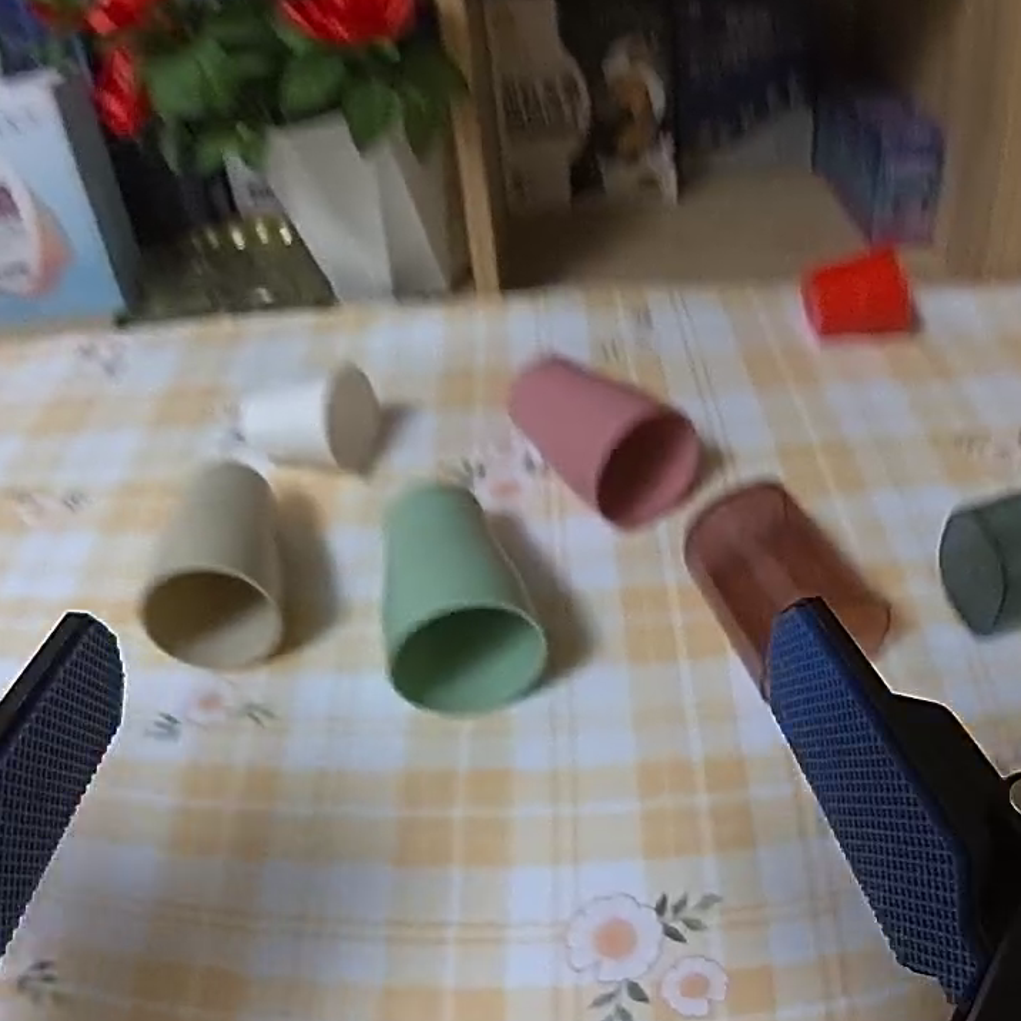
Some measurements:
Seen from the camera, does reaching the beige cup at <201, 619> from its left put the hand between the red cup at <866, 291> and the beige cup at <201, 619>?
no
If you average the pixel positions of the beige cup at <201, 619> and the green cup at <462, 575>, is the result to the right or left of the beige cup at <201, 619>?
right
If the white cup at <320, 419> were moved halfway toward the red cup at <866, 291>, would it then be right of the red cup at <866, 291> in the camera's view?
no
